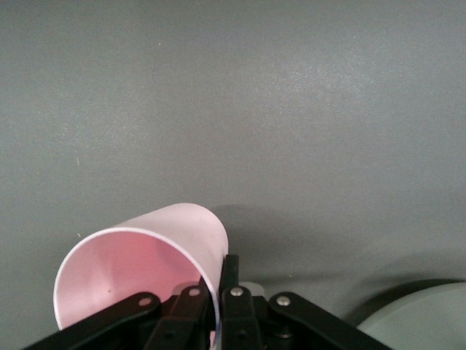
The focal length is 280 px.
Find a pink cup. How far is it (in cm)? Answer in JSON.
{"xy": [162, 249], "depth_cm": 20.9}
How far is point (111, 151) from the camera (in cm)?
23.1
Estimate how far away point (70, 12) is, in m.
0.228
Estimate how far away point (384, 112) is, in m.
0.218
